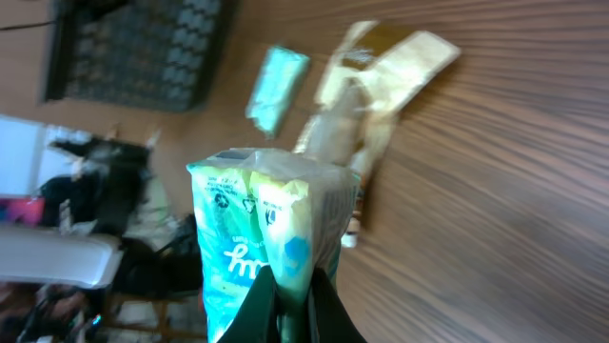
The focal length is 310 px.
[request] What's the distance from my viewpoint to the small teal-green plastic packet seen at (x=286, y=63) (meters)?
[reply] Maybe 0.424 m.
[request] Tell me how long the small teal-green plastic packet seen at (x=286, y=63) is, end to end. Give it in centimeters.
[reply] I make the small teal-green plastic packet seen at (x=286, y=63) about 12.4 cm.
